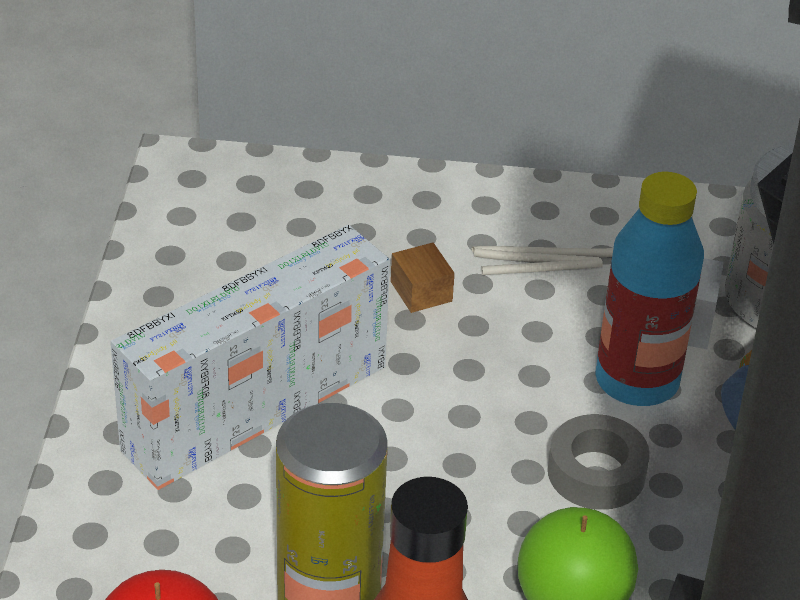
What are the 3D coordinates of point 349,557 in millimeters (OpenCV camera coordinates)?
(-24, 125, 933)

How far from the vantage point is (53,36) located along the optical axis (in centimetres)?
248.4

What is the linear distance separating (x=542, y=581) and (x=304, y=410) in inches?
6.11

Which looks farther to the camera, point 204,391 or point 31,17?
point 31,17

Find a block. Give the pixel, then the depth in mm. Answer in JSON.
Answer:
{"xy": [422, 277], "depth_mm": 1165}

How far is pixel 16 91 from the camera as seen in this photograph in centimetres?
239.3

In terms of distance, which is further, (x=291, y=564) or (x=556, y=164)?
(x=556, y=164)

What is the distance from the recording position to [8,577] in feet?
3.32

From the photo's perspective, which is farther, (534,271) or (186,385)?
(534,271)

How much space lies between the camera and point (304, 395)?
3.613 ft

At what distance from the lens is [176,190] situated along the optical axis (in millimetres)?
1255

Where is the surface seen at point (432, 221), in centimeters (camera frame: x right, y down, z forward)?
(2.1, -5.1, 124.1)

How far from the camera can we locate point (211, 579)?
1.02 metres

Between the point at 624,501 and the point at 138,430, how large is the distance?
270 mm

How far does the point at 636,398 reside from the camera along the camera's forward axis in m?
1.12

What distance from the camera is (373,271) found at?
1078mm

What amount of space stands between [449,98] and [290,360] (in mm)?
530

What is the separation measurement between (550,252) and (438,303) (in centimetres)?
8.6
